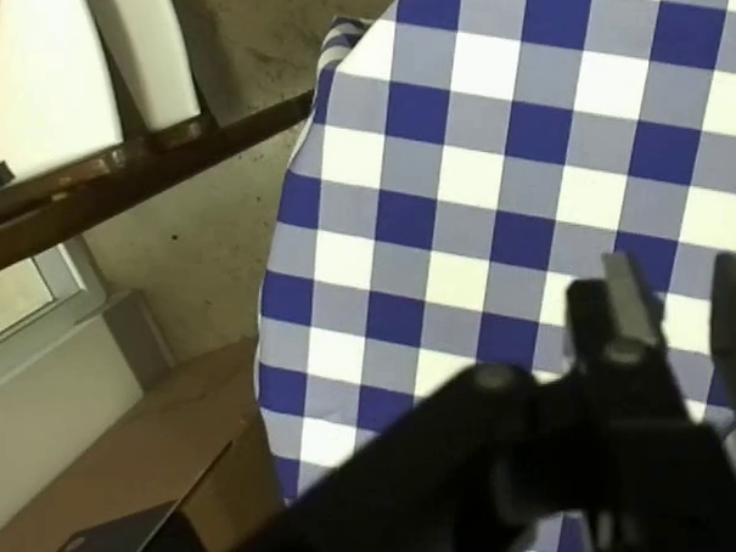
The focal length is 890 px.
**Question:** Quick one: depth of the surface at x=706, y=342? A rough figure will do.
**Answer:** roughly 63 cm

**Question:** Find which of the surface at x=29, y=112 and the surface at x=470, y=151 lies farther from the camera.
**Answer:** the surface at x=29, y=112

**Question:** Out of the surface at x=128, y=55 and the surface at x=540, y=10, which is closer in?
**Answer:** the surface at x=540, y=10

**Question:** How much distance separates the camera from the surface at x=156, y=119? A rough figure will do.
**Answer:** roughly 115 cm

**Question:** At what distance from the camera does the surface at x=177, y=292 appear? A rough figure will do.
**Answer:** roughly 195 cm

